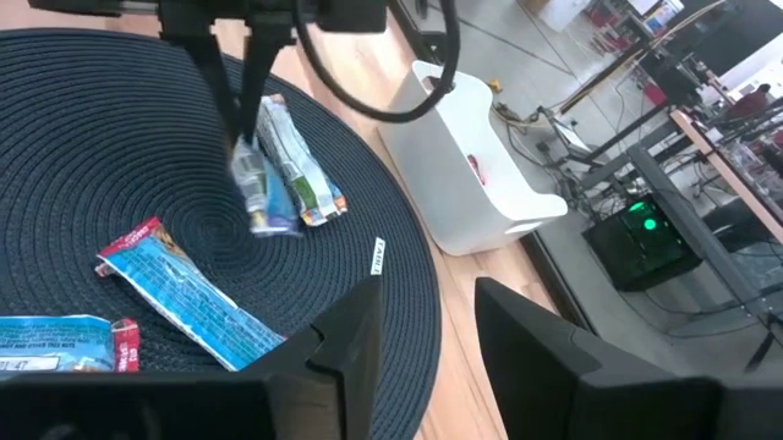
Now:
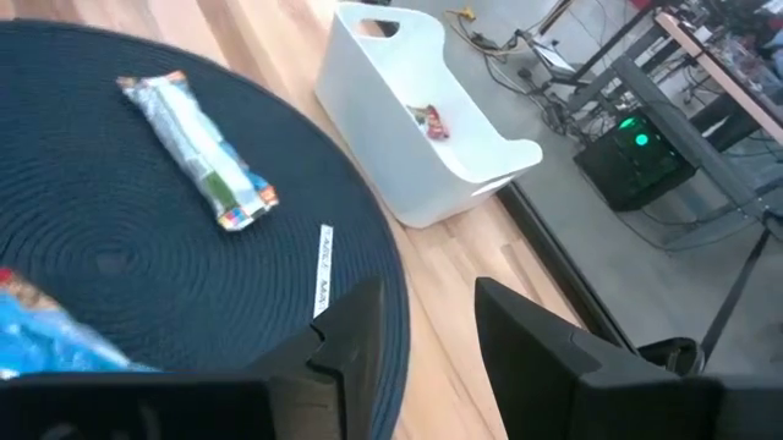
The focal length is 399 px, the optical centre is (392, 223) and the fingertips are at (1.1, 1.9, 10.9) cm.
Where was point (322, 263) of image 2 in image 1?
[374, 268]
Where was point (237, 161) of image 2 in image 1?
[321, 171]
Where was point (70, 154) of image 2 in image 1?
[196, 144]
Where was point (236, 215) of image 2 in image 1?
[315, 214]
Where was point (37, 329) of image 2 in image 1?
[175, 266]
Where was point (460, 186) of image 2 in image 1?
[497, 221]
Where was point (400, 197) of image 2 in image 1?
[443, 226]
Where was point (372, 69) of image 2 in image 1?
[437, 114]
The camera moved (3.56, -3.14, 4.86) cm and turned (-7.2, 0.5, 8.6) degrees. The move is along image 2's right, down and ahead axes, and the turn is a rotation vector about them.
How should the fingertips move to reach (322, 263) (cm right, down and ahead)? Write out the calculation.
Match in image 1: (374, 268)
Lens distortion: small
Without the rotation = (374, 268) rotated by (7.2, -0.5, -8.6) degrees = (374, 220)
Parallax in x = 374 - 322 = 52 px
Pixels from centre = 374 - 392 = -18 px
Depth = (focal length × move right - pixels from centre × move ahead) / parallax = (399 × 3.56 - (-18) × 4.86) / 52 = (1420.44 - (-87.48)) / 52 = 1507.92 / 52 = 29.0 cm
Right of the camera = (x - centre x) × depth / focal length = (322 - 392) × 29.0 / 399 = -5.1 cm
Down from the camera = (y - centre y) × depth / focal length = (263 - 223) × 29.0 / 399 = 2.9 cm
Offset = (right, down, depth) - fingertips = (-5.1, 2.9, 29.0) - (1.1, 1.9, 10.9) = (-6.2, 1.0, 18.1) cm
Would the fingertips close on that exact spot? no
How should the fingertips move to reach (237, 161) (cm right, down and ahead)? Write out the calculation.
Match in image 1: (321, 171)
Lens distortion: small
Without the rotation = (321, 171) rotated by (7.2, -0.5, -8.6) degrees = (305, 131)
Parallax in x = 305 - 237 = 68 px
Pixels from centre = 305 - 392 = -87 px
Depth = (focal length × move right - pixels from centre × move ahead) / parallax = (399 × 3.56 - (-87) × 4.86) / 68 = (1420.44 - (-422.82)) / 68 = 1843.26 / 68 = 27.1 cm
Right of the camera = (x - centre x) × depth / focal length = (237 - 392) × 27.1 / 399 = -10.5 cm
Down from the camera = (y - centre y) × depth / focal length = (161 - 223) × 27.1 / 399 = -4.2 cm
Offset = (right, down, depth) - fingertips = (-10.5, -4.2, 27.1) - (1.1, 1.9, 10.9) = (-11.6, -6.1, 16.2) cm
Would the fingertips close on that exact spot? no
